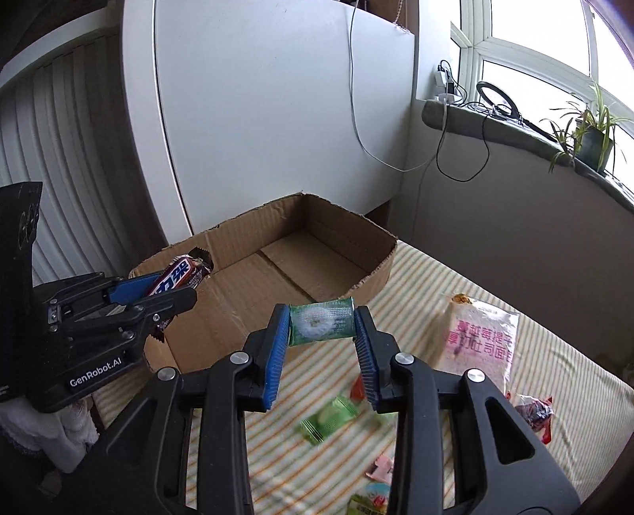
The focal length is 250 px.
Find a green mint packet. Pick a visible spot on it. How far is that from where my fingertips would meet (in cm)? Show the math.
Where the fingertips would meet: at (320, 318), depth ≈ 12.9 cm
Green mint packet: at (322, 321), depth ≈ 11.5 cm
Forward = object depth − fingertip depth = 11.5 − 12.9 = -1.4 cm
Right of the fingertips ≈ 0.1 cm
Down from the fingertips ≈ -0.3 cm
Distance = √(forward² + right² + down²) = √((-1.4)² + 0.1² + (-0.3)²) = 1.4 cm
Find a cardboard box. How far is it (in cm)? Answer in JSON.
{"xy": [296, 249], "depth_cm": 32.9}
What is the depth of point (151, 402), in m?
0.05
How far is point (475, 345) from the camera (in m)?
0.17
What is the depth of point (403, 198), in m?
0.72
